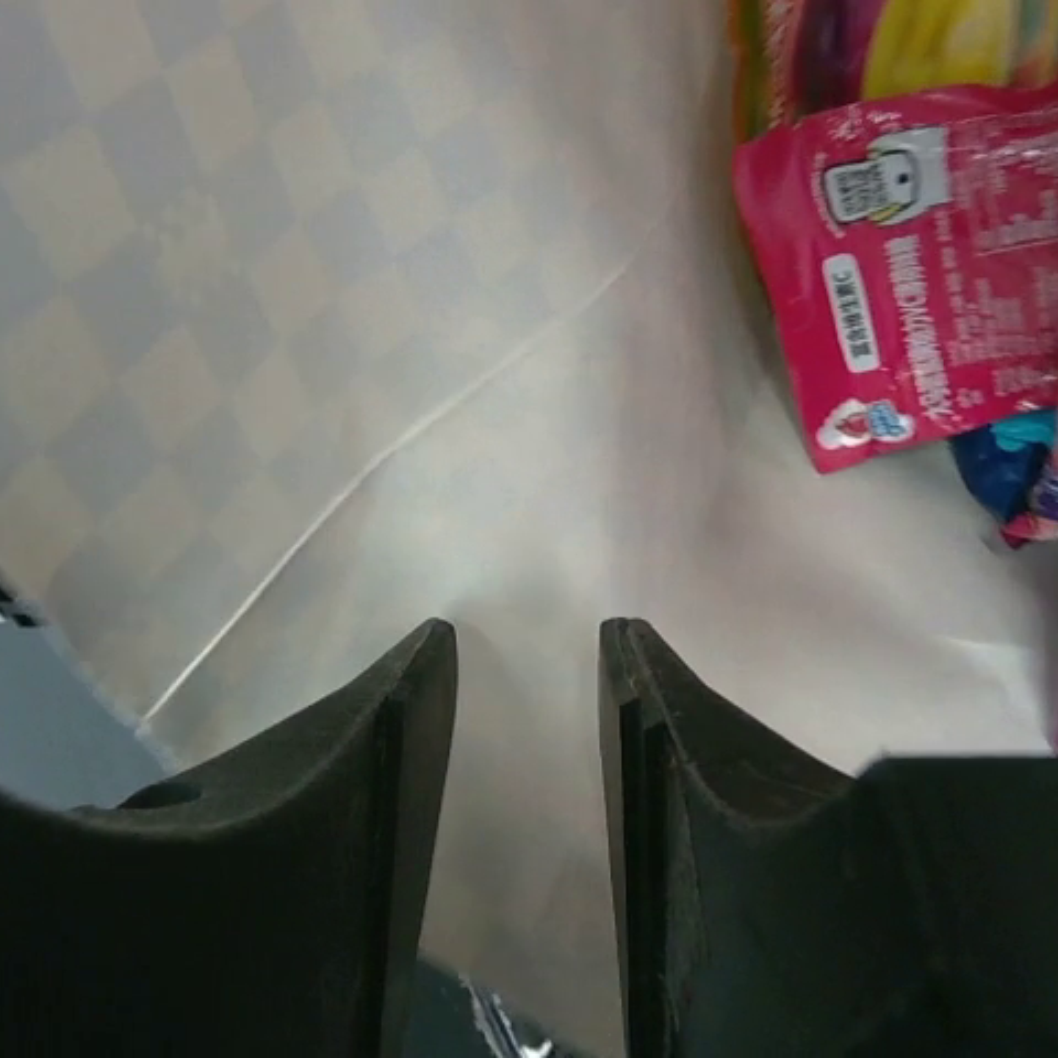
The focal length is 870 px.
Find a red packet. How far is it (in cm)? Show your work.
Position in the image: (918, 221)
Opposite edges: (928, 91), (1021, 411)
Size in the image = √((1021 − 928)² + (411 − 91)²) = 333 px
Actual size ≈ 7.7 cm
Depth = focal length × actual size ÷ size in the image = 870 × 7.7 ÷ 333 = 20.1 cm
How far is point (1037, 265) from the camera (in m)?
0.197
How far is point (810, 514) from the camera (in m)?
0.238
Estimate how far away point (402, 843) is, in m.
0.113
